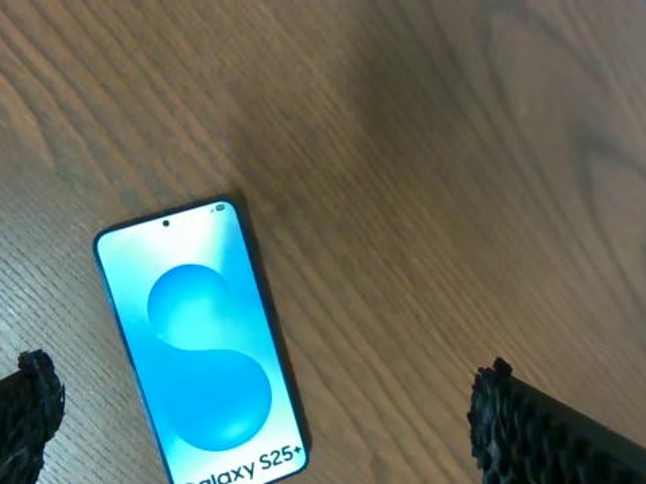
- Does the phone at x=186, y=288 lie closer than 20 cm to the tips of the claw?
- yes
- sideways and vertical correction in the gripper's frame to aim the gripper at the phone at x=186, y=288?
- left: 4.0 cm, down: 4.8 cm
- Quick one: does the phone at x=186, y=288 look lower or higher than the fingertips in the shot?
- higher
